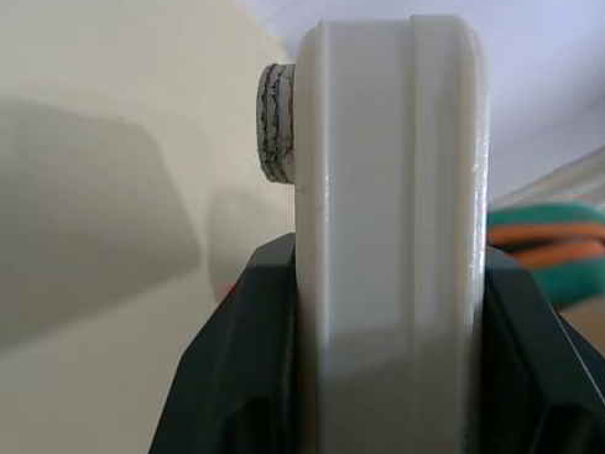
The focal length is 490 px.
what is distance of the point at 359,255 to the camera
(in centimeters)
6.7 centimeters
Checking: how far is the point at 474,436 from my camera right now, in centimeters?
6.7 centimeters
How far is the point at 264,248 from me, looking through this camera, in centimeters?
8.8 centimeters
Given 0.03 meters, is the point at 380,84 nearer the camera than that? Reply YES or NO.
NO
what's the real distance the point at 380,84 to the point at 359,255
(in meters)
0.024 meters
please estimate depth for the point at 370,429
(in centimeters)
6.7 centimeters
